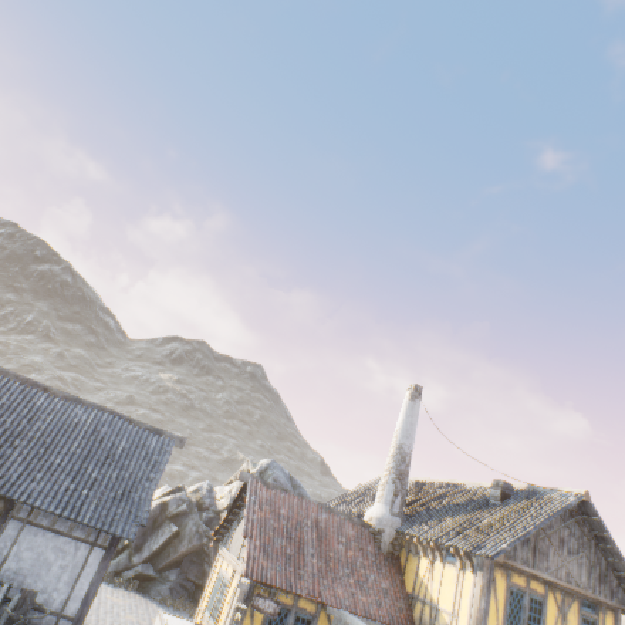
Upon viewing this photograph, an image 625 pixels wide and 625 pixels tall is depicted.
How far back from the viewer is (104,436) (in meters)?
15.0

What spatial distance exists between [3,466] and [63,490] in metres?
1.75

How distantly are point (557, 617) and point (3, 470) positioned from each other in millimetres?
17555

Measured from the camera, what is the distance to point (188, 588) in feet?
70.9

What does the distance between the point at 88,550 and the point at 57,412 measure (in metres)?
4.32

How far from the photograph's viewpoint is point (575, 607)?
52.1 ft

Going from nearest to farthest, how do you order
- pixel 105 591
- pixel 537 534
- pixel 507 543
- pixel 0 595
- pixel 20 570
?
pixel 0 595 → pixel 20 570 → pixel 507 543 → pixel 537 534 → pixel 105 591

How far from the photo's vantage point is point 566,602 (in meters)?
15.8

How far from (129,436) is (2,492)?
401 centimetres

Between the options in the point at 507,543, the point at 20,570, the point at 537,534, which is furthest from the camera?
the point at 537,534

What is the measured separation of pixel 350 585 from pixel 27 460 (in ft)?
37.4

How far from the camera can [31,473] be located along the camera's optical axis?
1292cm

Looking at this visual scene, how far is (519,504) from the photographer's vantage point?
17.0 meters

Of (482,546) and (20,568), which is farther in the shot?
(482,546)

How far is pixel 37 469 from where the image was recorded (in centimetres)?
1305

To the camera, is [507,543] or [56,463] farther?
[507,543]

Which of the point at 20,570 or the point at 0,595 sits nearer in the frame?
the point at 0,595

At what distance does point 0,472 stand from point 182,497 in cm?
1297

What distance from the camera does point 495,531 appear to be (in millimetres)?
15539

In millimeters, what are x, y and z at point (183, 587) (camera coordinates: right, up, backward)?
(-6019, -12680, -21537)

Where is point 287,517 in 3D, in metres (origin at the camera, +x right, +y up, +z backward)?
(-0.98, -7.58, -17.27)

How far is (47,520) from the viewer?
13.1 m

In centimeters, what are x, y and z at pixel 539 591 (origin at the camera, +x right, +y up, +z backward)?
(730, -901, -1549)
